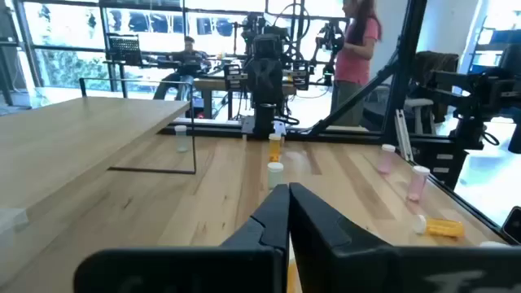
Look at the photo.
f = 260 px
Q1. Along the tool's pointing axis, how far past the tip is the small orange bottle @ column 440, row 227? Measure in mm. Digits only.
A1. 228

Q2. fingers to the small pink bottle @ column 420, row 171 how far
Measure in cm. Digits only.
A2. 44.6

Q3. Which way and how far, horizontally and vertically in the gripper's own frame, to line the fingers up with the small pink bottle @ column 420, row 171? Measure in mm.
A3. 268 to the right / 140 down

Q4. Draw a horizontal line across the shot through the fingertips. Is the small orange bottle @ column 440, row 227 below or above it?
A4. below

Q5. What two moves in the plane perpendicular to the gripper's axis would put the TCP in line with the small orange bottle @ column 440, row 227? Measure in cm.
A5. 25.2 to the right / 18.5 down

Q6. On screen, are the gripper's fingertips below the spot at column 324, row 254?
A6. no

